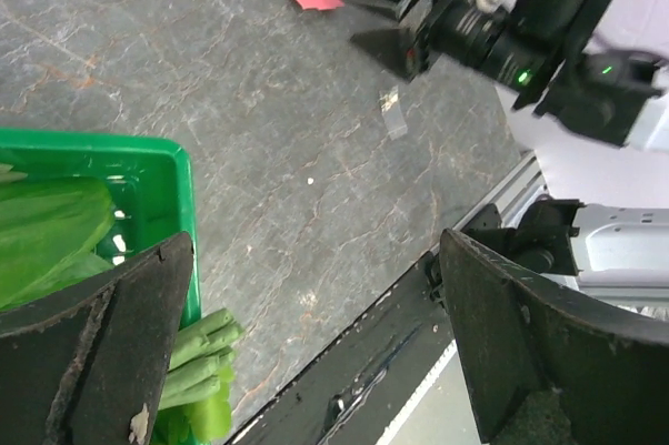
Q: Along the approach direction, how far must the gripper still advance to reach the green crate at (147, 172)?
A: Around 0.12 m to go.
Q: lateral delta fingertips to the green crate
A: About 0.12 m to the left, I think.
